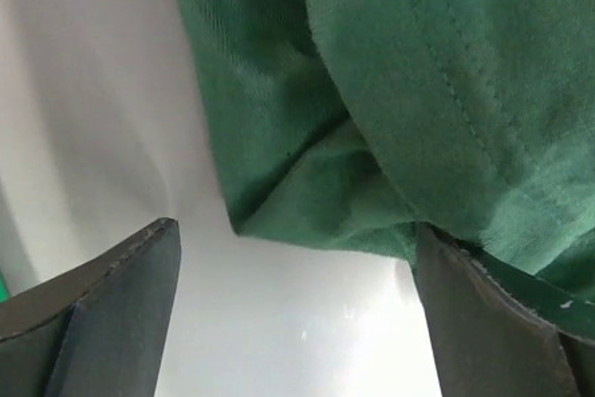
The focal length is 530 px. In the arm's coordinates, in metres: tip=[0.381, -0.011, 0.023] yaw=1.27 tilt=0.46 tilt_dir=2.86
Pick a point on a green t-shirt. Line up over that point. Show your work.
Green t-shirt: at (453, 35)
Where the gripper would land: (295, 230)
Gap right in the picture ≈ 0.032 m
Gap up in the picture ≈ 0.058 m
Picture right, in the arm's axes = (cos(yaw), sin(yaw)) = (cos(1.27), sin(1.27)) = (0.296, 0.955)
Picture up, in the arm's axes = (-sin(yaw), cos(yaw)) = (-0.955, 0.296)
Move = gap right × picture right + gap up × picture up = 0.032 × (0.296, 0.955) + 0.058 × (-0.955, 0.296) = (-0.046, 0.048) m
New position = tip + move = (0.381, -0.011) + (-0.046, 0.048) = (0.335, 0.037) m
Distance to move = √((-0.046)² + 0.048²) = 0.066 m
Lined up before moving (within 0.02 m)? 0.066 ≥ 0.02, so no
